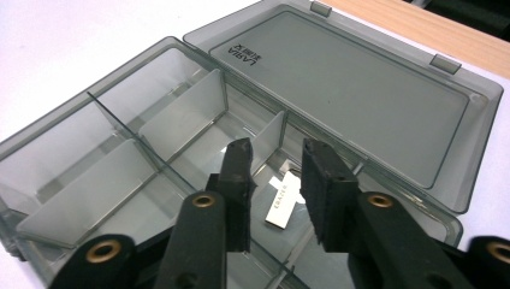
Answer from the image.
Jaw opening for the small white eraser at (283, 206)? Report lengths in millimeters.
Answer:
13 millimeters
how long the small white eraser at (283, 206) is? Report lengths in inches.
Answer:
1.3 inches
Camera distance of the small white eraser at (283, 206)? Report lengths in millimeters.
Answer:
153 millimeters
